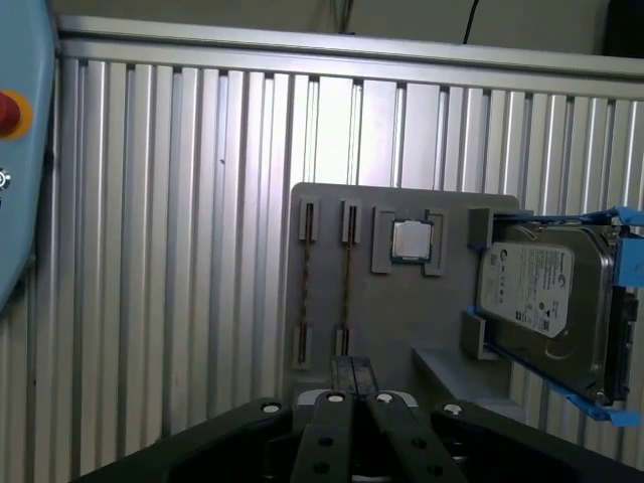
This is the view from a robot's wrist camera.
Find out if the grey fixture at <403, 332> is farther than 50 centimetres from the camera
nope
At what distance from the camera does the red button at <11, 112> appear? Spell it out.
twenty-nine centimetres
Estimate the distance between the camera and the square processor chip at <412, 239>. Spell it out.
thirty-four centimetres
